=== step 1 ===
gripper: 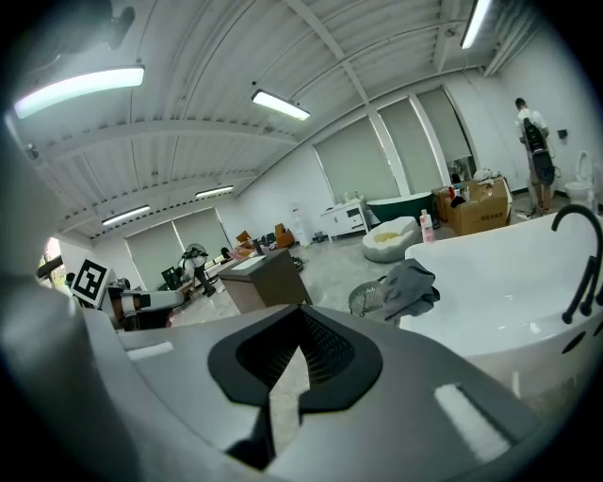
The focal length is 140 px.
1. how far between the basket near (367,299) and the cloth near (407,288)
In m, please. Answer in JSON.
{"estimate_m": 0.76}
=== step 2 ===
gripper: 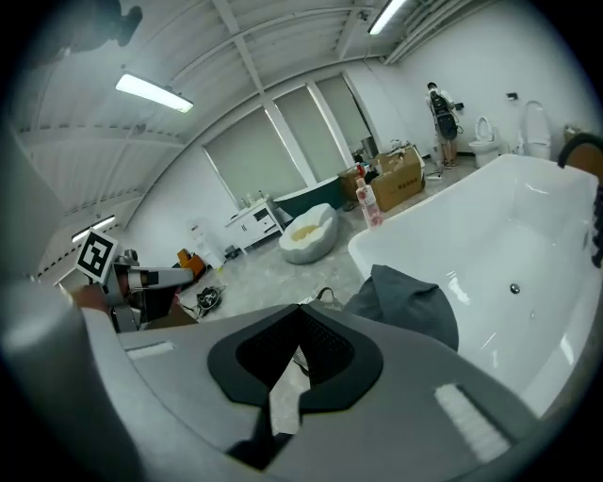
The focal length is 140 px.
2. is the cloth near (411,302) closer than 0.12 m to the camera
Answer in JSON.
{"estimate": false}
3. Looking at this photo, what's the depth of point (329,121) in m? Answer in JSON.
{"estimate_m": 2.39}
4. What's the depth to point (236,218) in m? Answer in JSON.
{"estimate_m": 2.53}
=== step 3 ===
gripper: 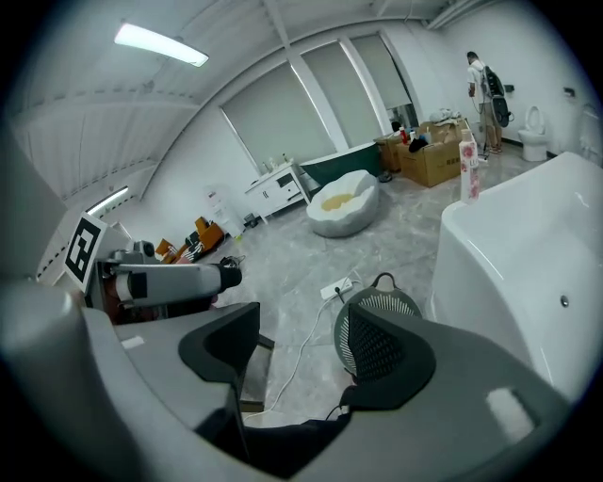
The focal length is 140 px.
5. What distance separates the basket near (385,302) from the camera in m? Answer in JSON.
{"estimate_m": 0.54}
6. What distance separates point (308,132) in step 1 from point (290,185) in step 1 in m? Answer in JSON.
{"estimate_m": 1.57}
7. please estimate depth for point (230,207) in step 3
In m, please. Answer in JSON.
{"estimate_m": 3.02}
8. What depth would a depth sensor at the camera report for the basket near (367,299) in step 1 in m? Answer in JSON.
{"estimate_m": 1.08}
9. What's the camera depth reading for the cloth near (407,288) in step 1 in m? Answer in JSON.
{"estimate_m": 0.43}
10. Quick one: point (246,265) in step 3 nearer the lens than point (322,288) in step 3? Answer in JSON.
{"estimate": false}
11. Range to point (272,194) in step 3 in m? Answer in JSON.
{"estimate_m": 2.39}
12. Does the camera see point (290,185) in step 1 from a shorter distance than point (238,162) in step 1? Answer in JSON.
{"estimate": false}
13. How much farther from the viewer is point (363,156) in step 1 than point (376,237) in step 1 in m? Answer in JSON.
{"estimate_m": 0.84}
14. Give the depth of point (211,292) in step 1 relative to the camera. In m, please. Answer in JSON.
{"estimate_m": 3.08}
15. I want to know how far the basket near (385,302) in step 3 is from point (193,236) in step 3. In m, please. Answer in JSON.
{"estimate_m": 4.74}
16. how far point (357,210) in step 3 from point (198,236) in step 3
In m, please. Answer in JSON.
{"estimate_m": 4.20}
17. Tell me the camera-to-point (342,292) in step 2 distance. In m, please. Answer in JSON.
{"estimate_m": 1.04}
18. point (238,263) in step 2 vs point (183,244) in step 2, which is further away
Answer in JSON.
{"estimate": "point (183,244) in step 2"}
